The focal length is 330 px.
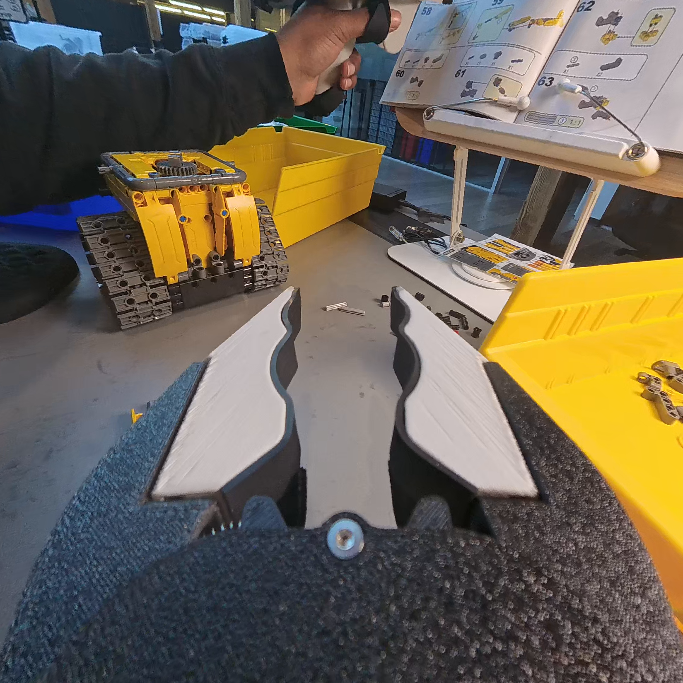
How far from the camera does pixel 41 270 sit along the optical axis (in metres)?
0.304

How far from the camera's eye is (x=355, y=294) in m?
0.357

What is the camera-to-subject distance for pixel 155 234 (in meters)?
0.239

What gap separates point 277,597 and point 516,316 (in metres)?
0.202

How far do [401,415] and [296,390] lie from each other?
0.173 metres

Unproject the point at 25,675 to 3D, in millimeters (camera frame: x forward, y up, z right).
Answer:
(45, -42, -39)

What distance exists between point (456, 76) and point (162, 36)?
680.6cm

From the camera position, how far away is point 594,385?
27.0 centimetres

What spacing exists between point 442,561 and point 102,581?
0.051 metres

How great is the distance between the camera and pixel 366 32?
1.028ft

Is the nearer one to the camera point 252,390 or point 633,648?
point 633,648

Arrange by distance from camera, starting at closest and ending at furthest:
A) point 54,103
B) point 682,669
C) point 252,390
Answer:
1. point 682,669
2. point 252,390
3. point 54,103

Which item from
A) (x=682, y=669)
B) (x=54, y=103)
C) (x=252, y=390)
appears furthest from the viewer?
(x=54, y=103)

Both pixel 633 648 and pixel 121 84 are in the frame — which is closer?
pixel 633 648

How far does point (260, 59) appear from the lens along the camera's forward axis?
313 mm

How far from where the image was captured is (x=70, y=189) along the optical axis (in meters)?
0.302

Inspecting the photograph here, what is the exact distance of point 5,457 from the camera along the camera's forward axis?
190mm

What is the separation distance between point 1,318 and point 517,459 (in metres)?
0.367

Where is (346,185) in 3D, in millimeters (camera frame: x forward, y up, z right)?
(484, 234, 9)

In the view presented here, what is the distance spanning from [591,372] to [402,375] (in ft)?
0.808

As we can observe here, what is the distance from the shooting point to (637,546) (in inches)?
2.17

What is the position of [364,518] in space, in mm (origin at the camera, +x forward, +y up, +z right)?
(180, -91, 13)

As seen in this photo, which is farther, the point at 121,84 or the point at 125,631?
the point at 121,84
